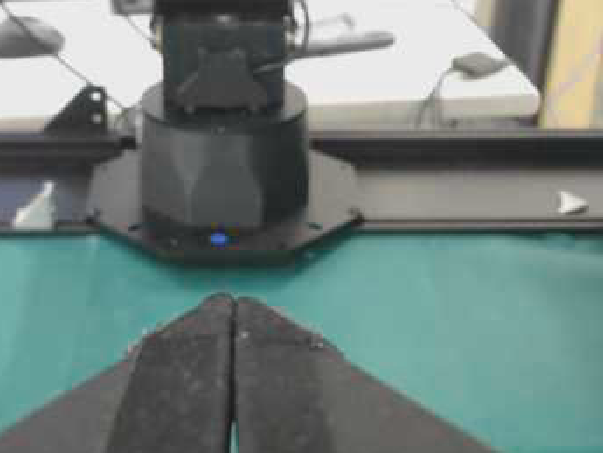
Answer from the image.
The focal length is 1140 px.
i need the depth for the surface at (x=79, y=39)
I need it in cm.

approx. 123.7 cm

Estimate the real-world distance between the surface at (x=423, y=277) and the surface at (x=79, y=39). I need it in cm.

approx. 60.7 cm

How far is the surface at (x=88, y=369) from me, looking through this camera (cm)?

approx. 66.3 cm

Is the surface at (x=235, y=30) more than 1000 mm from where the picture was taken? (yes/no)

no

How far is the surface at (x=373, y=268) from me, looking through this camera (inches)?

approx. 31.1 in

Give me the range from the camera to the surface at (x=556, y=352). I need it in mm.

approx. 703 mm

